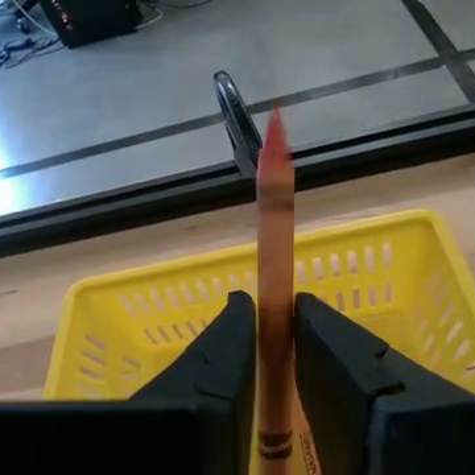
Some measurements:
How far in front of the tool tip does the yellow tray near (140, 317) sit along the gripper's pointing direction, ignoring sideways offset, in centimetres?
7.2 cm
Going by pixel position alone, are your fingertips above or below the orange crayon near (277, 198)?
Below
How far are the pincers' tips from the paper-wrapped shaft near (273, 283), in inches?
0.7 in
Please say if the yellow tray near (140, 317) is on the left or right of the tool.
Left
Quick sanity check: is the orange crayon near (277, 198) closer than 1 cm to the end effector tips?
No
